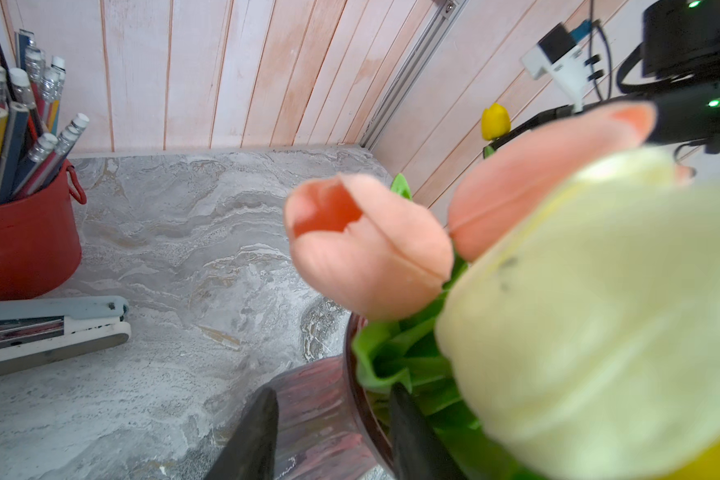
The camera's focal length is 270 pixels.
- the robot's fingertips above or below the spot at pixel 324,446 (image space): above
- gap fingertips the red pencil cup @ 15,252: 270 mm
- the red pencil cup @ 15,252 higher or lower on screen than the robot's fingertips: higher
